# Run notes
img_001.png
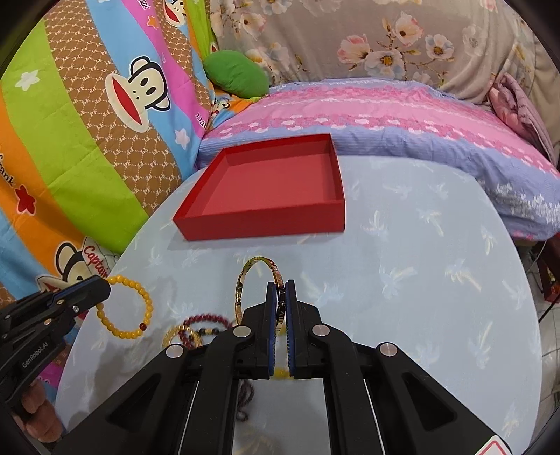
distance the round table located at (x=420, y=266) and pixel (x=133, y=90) Roughly 25.6 in.
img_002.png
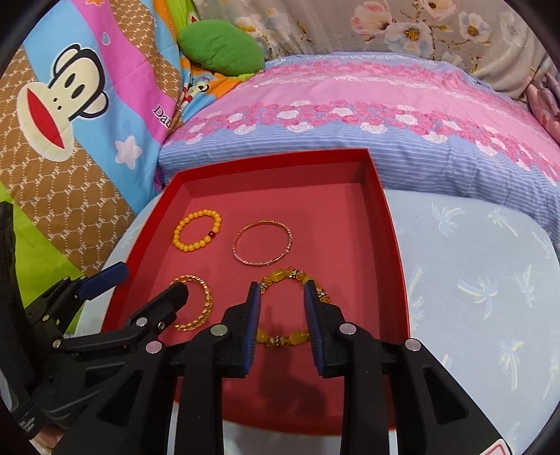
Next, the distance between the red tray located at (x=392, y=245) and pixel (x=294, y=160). Roughly 5.6 in.
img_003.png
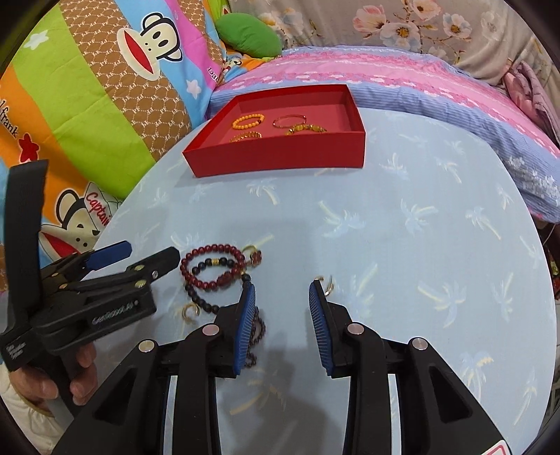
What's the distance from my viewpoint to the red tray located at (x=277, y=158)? Roughly 10.1 in.
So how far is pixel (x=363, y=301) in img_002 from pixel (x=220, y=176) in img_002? Roughly 8.4 in.
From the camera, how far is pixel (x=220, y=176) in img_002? Roughly 10.2 in.
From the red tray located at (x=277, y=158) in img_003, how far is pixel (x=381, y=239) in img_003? Roughly 6.2 in.
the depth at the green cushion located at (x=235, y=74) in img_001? Roughly 29.4 in.
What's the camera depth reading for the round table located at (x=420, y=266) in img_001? Roughly 8.3 in.
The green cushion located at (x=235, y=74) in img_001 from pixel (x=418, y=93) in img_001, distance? Roughly 32.3 in.
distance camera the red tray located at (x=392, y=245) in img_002 Roughly 5.4 in.
